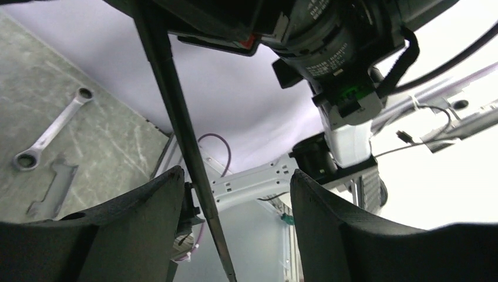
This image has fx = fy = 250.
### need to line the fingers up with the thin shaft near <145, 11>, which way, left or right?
left

